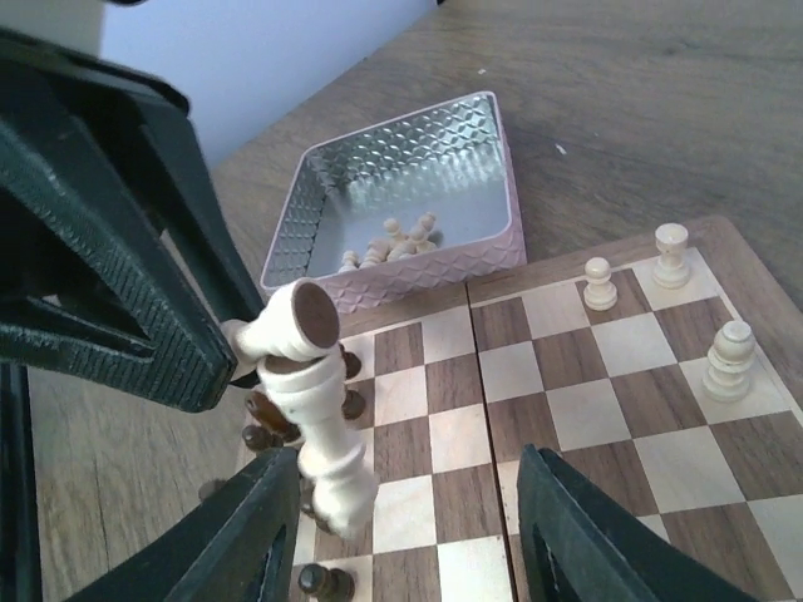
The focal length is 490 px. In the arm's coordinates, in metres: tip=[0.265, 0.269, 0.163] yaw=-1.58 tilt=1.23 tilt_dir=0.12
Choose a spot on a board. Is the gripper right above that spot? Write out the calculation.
Board: pixel (483, 369)
Going straight down, the gripper lands: below the picture
Offset right in the picture ≈ -0.001 m
Offset up in the picture ≈ 0.109 m
Picture right, in the arm's axes = (cos(yaw), sin(yaw)) = (cos(-1.58), sin(-1.58)) = (-0.009, -1.000)
Picture up, in the arm's axes = (-sin(yaw), cos(yaw)) = (1.000, -0.009)
Move = offset right × picture right + offset up × picture up = -0.001 × (-0.009, -1.000) + 0.109 × (1.000, -0.009) = (0.109, 0.000) m
Target = tip + move = (0.265, 0.269) + (0.109, 0.000) = (0.374, 0.269) m
Distance to move = √(0.109² + 0.000²) = 0.109 m
Lined up (within 0.02 m)? 0.109 ≥ 0.02, so no
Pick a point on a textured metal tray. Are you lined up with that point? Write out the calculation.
Textured metal tray: pixel (439, 159)
Going straight down, the gripper lands: below the picture
Offset right in the picture ≈ -0.017 m
Offset up in the picture ≈ 0.346 m
Picture right, in the arm's axes = (cos(yaw), sin(yaw)) = (cos(-1.58), sin(-1.58)) = (-0.009, -1.000)
Picture up, in the arm's axes = (-sin(yaw), cos(yaw)) = (1.000, -0.009)
Move = offset right × picture right + offset up × picture up = -0.017 × (-0.009, -1.000) + 0.346 × (1.000, -0.009) = (0.346, 0.014) m
Target = tip + move = (0.265, 0.269) + (0.346, 0.014) = (0.611, 0.283) m
Distance to move = √(0.346² + 0.014²) = 0.346 m
Lined up (within 0.02 m)? 0.346 ≥ 0.02, so no
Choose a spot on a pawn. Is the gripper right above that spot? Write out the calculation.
Pawn: pixel (600, 295)
Going straight down, the gripper lands: below the picture
Offset right in the picture ≈ 0.063 m
Offset up in the picture ≈ 0.132 m
Picture right, in the arm's axes = (cos(yaw), sin(yaw)) = (cos(-1.58), sin(-1.58)) = (-0.009, -1.000)
Picture up, in the arm's axes = (-sin(yaw), cos(yaw)) = (1.000, -0.009)
Move = offset right × picture right + offset up × picture up = 0.063 × (-0.009, -1.000) + 0.132 × (1.000, -0.009) = (0.131, -0.064) m
Target = tip + move = (0.265, 0.269) + (0.131, -0.064) = (0.396, 0.205) m
Distance to move = √(0.131² + (-0.064)²) = 0.146 m
Lined up (within 0.02 m)? 0.146 ≥ 0.02, so no
